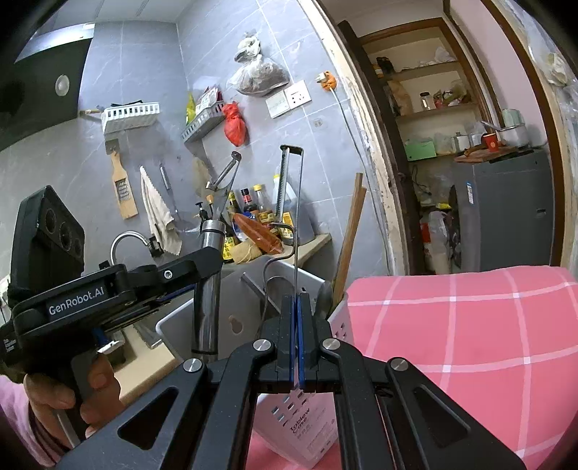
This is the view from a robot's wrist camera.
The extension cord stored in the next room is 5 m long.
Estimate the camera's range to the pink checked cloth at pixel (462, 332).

0.190 m

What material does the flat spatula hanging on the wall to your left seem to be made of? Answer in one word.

Wood

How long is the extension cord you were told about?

5 m

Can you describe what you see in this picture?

A hand-operated black gripper is holding a utensil at a white holder on a table, with a tiled kitchen area and open shelves behind it.

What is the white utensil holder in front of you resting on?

A pink checked tablecloth

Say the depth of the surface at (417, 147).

1.364 m

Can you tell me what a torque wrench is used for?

It is used to tighten a nut or bolt to a specific torque.

